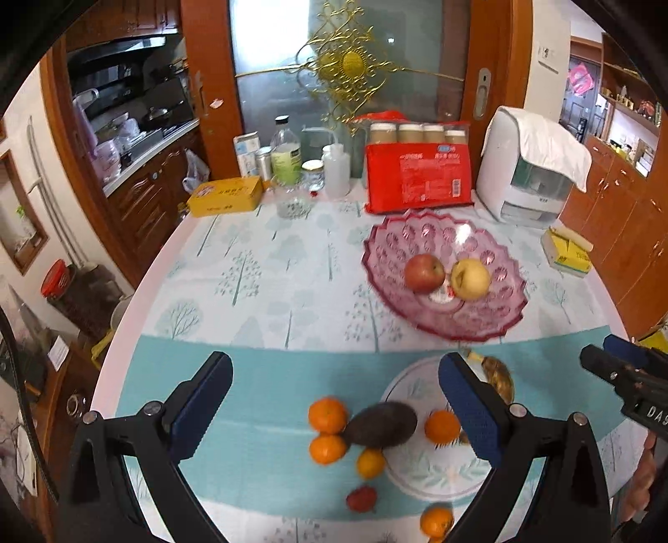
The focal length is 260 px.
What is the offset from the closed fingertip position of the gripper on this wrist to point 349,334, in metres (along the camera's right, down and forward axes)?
(0.025, 0.040, 0.237)

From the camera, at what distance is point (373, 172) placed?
0.49 metres

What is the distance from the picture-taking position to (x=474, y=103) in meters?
0.48

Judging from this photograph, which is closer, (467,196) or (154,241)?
(467,196)

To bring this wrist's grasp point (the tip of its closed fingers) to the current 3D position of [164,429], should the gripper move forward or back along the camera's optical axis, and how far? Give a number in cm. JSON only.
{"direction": "back", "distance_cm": 7.3}

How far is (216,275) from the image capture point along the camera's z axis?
0.45 metres

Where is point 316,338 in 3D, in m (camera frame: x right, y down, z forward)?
(-0.023, 0.080, 0.364)

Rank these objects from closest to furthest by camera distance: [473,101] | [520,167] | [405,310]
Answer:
1. [405,310]
2. [520,167]
3. [473,101]

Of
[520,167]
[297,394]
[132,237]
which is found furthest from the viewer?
[132,237]

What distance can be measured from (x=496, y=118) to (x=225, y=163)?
2.495 ft

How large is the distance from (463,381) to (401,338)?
0.28 m

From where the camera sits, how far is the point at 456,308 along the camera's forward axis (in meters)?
0.39

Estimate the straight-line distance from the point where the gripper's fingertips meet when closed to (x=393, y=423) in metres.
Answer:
0.17

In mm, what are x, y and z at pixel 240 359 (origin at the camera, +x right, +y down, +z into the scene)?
(-132, 109, 342)

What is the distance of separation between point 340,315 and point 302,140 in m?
0.47

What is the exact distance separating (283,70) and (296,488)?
0.83 metres

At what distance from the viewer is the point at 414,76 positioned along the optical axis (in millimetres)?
475

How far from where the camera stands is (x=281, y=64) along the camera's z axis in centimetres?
46.9

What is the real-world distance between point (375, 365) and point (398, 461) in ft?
0.45

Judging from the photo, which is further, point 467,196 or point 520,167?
point 467,196

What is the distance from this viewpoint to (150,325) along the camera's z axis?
0.37 meters

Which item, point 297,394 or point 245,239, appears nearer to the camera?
point 297,394

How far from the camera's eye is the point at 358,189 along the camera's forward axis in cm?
63.8

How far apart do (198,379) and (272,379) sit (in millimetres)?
259

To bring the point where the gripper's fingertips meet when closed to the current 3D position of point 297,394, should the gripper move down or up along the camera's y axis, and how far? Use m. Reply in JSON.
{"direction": "down", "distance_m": 0.109}

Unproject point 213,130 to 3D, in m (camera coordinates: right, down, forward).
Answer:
(-0.340, -0.435, 0.580)

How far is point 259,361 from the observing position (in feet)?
1.12
